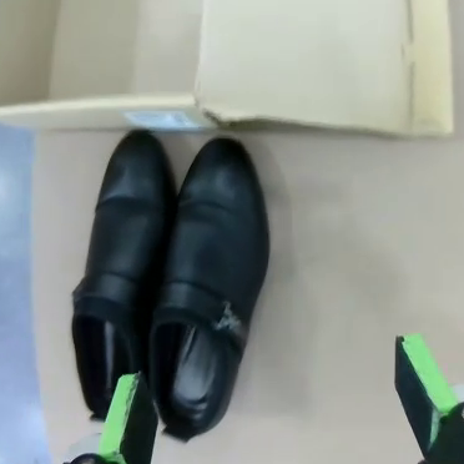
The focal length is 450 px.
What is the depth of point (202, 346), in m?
0.392
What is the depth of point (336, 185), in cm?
41.6
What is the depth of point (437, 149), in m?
0.398
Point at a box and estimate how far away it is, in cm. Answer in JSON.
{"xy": [151, 20], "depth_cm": 43.3}
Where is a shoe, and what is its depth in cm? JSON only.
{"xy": [217, 260], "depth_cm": 38.4}
